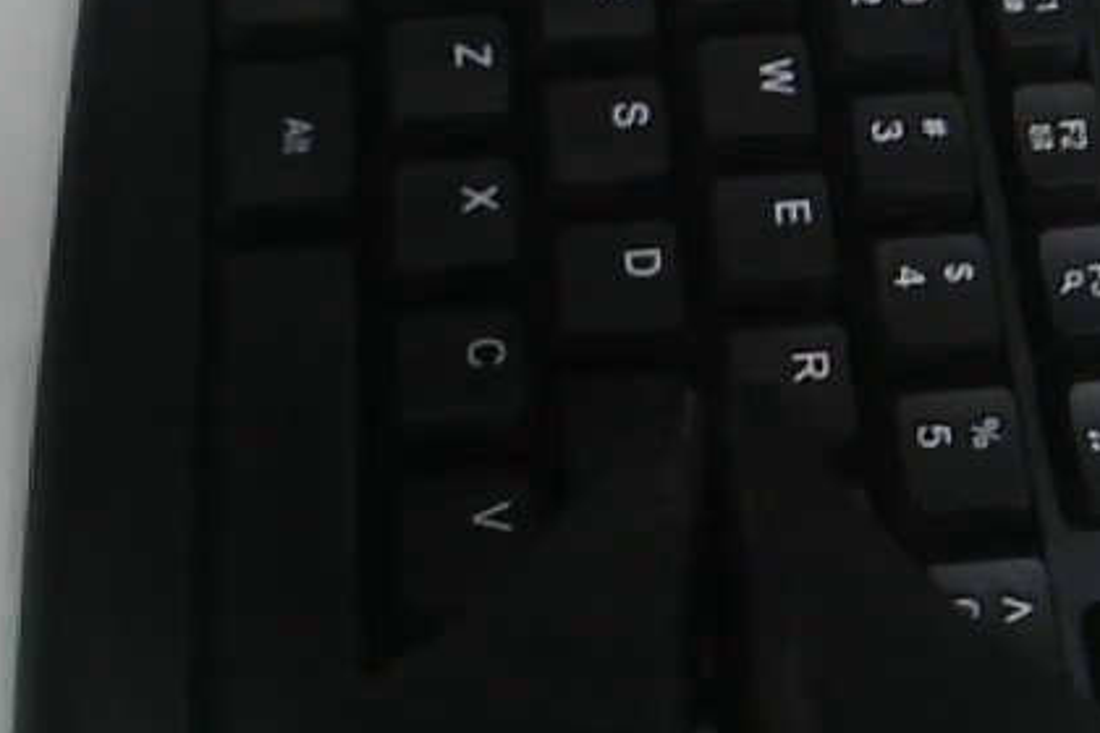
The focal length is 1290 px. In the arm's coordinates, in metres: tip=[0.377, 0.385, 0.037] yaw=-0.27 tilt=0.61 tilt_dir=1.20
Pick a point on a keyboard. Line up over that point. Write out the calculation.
Keyboard: at (548, 53)
Spot straight below the gripper: (685, 541)
Offset right in the picture ≈ -0.018 m
Offset up in the picture ≈ 0.059 m
Picture right, in the arm's axes = (cos(yaw), sin(yaw)) = (cos(-0.27), sin(-0.27)) = (0.964, -0.267)
Picture up, in the arm's axes = (-sin(yaw), cos(yaw)) = (0.267, 0.964)
Move = offset right * picture right + offset up * picture up = -0.018 * (0.964, -0.267) + 0.059 * (0.267, 0.964) = (-0.002, 0.062) m
New position = tip + move = (0.377, 0.385) + (-0.002, 0.062) = (0.375, 0.447) m
Distance to move = sqrt((-0.002)^2 + 0.062^2) = 0.062 m
Lined up to begin with (within 0.02 m)? 0.062 >= 0.02, so no
